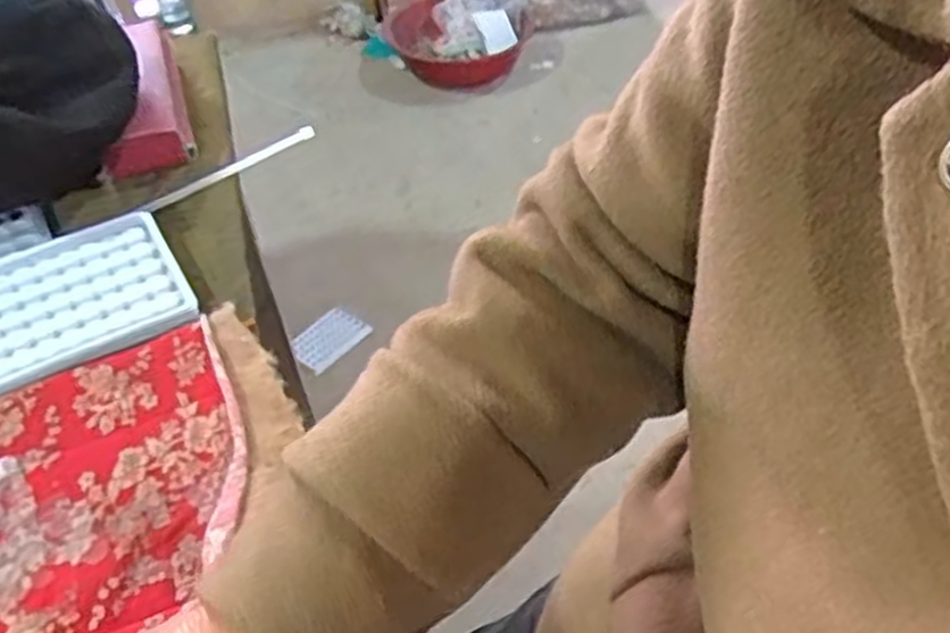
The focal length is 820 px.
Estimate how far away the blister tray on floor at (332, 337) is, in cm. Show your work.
Edges: (299, 363), (357, 316)
Physical span ~ 12.6 cm
Apparent span = sqrt((357 - 299)**2 + (363 - 316)**2) = 75 px
Distance = focal length * physical span / apparent span = 820 * 12.6 / 75 = 137.8 cm
